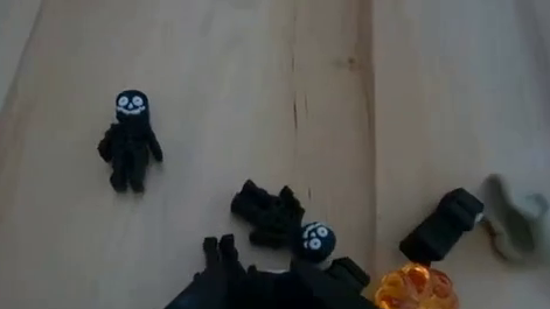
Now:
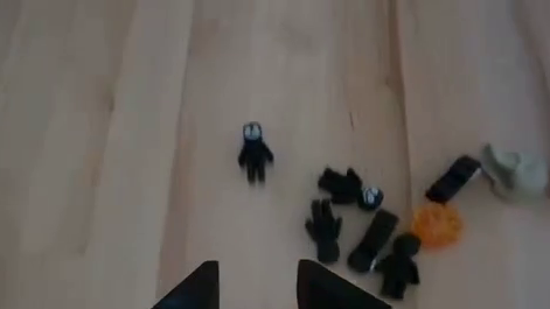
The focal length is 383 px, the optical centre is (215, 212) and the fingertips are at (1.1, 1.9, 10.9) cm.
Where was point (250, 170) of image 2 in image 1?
[119, 171]
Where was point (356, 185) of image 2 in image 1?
[294, 218]
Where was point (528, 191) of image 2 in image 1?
out of view
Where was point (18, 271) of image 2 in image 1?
out of view
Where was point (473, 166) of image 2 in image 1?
[474, 207]
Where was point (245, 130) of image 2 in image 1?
[120, 101]
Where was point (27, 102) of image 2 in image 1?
out of view
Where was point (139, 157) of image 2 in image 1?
out of view
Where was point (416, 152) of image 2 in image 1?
[386, 174]
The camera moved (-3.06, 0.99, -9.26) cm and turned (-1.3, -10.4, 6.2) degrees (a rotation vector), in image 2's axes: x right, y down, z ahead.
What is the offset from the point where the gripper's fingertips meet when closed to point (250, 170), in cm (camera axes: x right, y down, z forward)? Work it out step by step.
Same point in image 1: (119, 171)
Lens distortion: small
Without the rotation = (119, 171) rotated by (1.3, 10.4, -6.2) degrees = (186, 170)
Parallax in x = 186 - 250 = -64 px
Pixels from centre = 186 - 215 = -29 px
Depth = (focal length * move right - pixels from centre * move ahead) / parallax = (383 * (-3.06) - (-29) * (-9.26)) / (-64) = (-1171.98 - 268.54) / (-64) = -1440.52 / (-64) = 22.5 cm
Right of the camera = (x - centre x) * depth / focal length = (250 - 215) * 22.5 / 383 = 2.1 cm
Down from the camera = (y - centre y) * depth / focal length = (170 - 212) * 22.5 / 383 = -2.5 cm
From the fingertips = (right, down, depth) - fingertips = (2.1, -2.5, 22.5) - (1.1, 1.9, 10.9) = (1.0, -4.4, 11.6) cm
Would closing now pinch that exact spot? no
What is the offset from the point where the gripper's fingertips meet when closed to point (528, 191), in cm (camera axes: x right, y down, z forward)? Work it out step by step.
Same point in image 1: out of view, so can't triangulate
Depth by eye ~ 18.9 cm
Right of the camera ~ 15.7 cm
Down from the camera ~ -1.0 cm
From the fingertips = (right, down, depth) - fingertips = (15.7, -1.0, 18.9) - (1.1, 1.9, 10.9) = (14.6, -2.9, 8.0) cm
Would closing now pinch that exact spot? no
